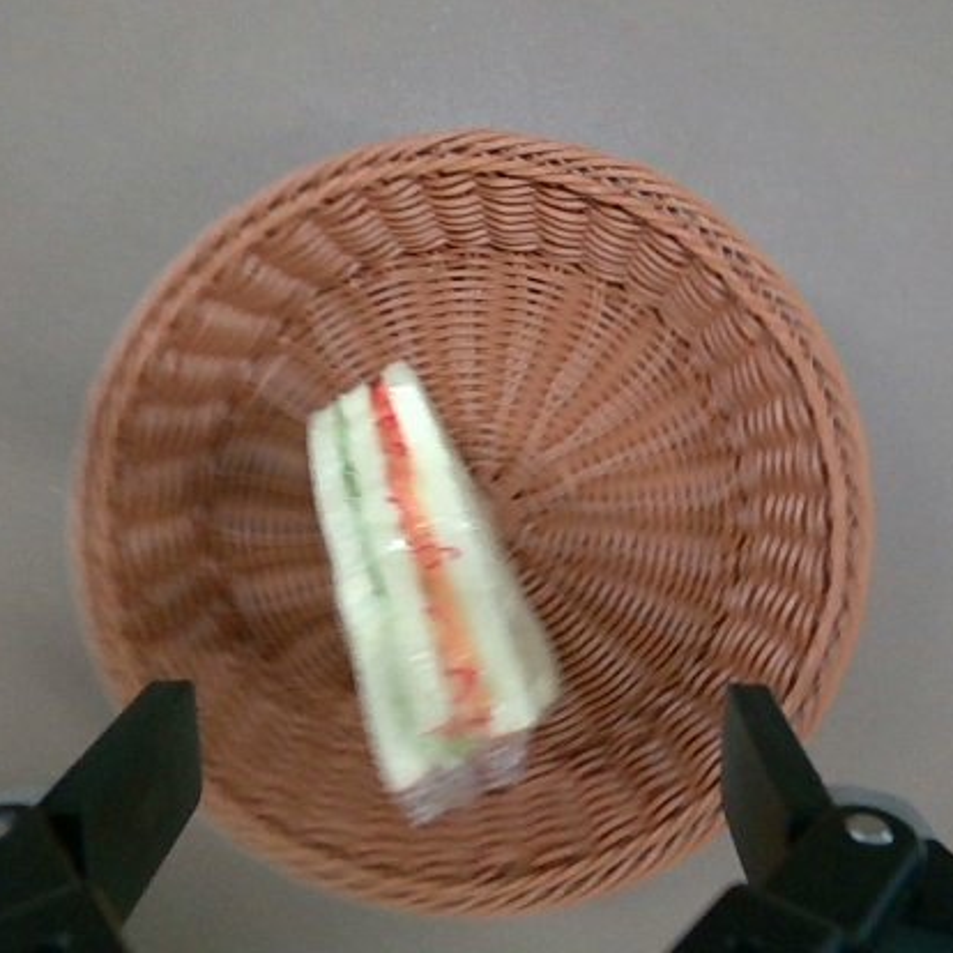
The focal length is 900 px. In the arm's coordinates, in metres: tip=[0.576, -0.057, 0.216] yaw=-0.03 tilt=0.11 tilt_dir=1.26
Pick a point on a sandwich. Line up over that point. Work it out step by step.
Sandwich: pixel (424, 585)
Where the gripper would land: (482, 545)
Error right in the image ≈ -0.018 m
Error up in the image ≈ -0.011 m
Image right, in the arm's axes = (cos(yaw), sin(yaw)) = (cos(-0.03), sin(-0.03)) = (1.000, -0.030)
Image up, in the arm's axes = (-sin(yaw), cos(yaw)) = (0.030, 1.000)
Move = error right * image right + error up * image up = -0.018 * (1.000, -0.030) + (-0.011) * (0.030, 1.000) = (-0.018, -0.010) m
Target = tip + move = (0.576, -0.057) + (-0.018, -0.010) = (0.558, -0.067) m
Length of the move = sqrt((-0.018)^2 + (-0.010)^2) = 0.021 m
Lined up before the move (within 0.02 m)? 0.021 >= 0.02, so no
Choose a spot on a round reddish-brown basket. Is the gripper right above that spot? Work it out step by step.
Round reddish-brown basket: pixel (712, 424)
Where the gripper would land: (482, 545)
Error right in the image ≈ 0.093 m
Error up in the image ≈ 0.035 m
Image right, in the arm's axes = (cos(yaw), sin(yaw)) = (cos(-0.03), sin(-0.03)) = (1.000, -0.030)
Image up, in the arm's axes = (-sin(yaw), cos(yaw)) = (0.030, 1.000)
Move = error right * image right + error up * image up = 0.093 * (1.000, -0.030) + 0.035 * (0.030, 1.000) = (0.094, 0.032) m
Target = tip + move = (0.576, -0.057) + (0.094, 0.032) = (0.670, -0.025) m
Length of the move = sqrt(0.094^2 + 0.032^2) = 0.099 m
Lined up (within 0.02 m)? 0.099 >= 0.02, so no
